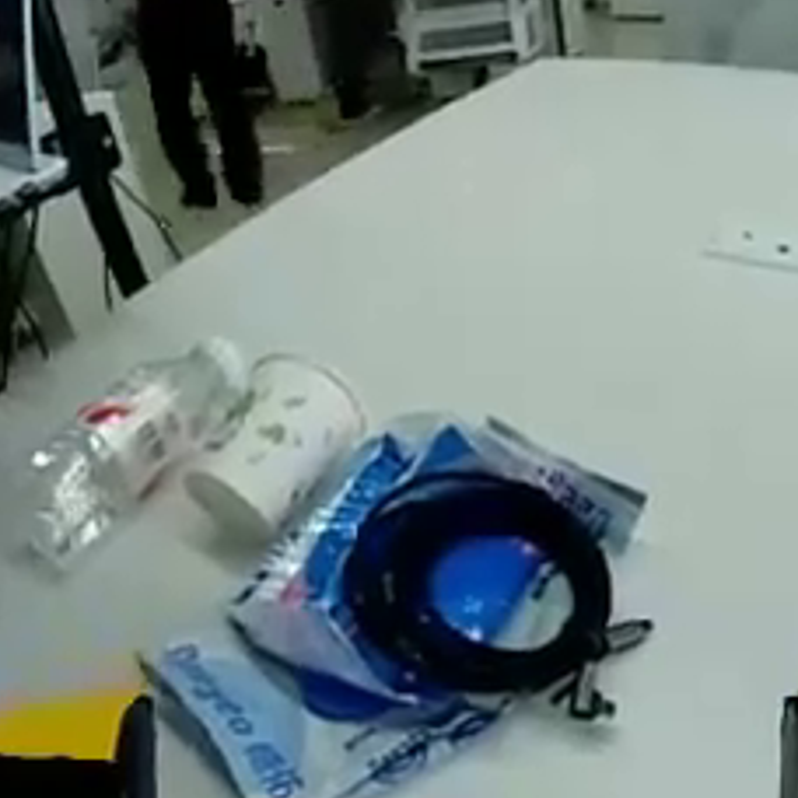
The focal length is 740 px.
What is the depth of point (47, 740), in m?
0.083
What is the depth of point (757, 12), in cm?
101.3
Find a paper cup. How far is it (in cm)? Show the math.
Pixel: (253, 481)
Endpoints: (242, 419), (316, 484)
Span in the image = √((316 − 242)² + (484 − 419)²) = 98 px
Actual span ≈ 4.8 cm
Depth = focal length × actual span / span in the image = 740 × 4.8 / 98 = 36.2 cm
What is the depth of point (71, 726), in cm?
8.7
